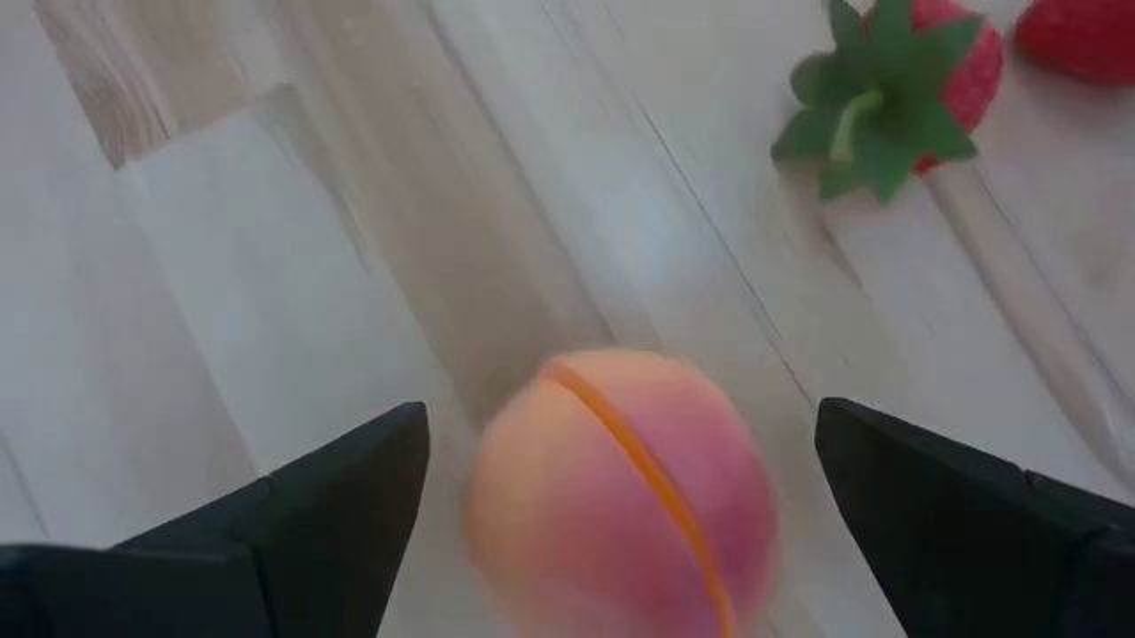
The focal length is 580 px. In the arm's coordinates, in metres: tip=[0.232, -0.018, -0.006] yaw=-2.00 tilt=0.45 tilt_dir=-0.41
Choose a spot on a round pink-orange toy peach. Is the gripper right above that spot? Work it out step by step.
Round pink-orange toy peach: pixel (621, 497)
Where the gripper would land: (625, 421)
Offset right in the picture ≈ -0.002 m
Offset up in the picture ≈ -0.011 m
Picture right, in the arm's axes = (cos(yaw), sin(yaw)) = (cos(-2.00), sin(-2.00)) = (-0.416, -0.909)
Picture up, in the arm's axes = (-sin(yaw), cos(yaw)) = (0.909, -0.416)
Move = offset right × picture right + offset up × picture up = -0.002 × (-0.416, -0.909) + (-0.011) × (0.909, -0.416) = (-0.009, 0.006) m
Goal = tip + move = (0.232, -0.018) + (-0.009, 0.006) = (0.223, -0.012) m
Length of the move = √((-0.009)² + 0.006²) = 0.011 m
Lined up (within 0.02 m)? 0.011 < 0.02, so yes
